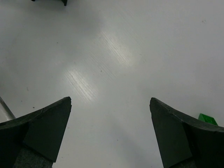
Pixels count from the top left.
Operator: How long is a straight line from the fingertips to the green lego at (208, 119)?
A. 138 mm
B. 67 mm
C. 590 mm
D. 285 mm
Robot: D. 285 mm
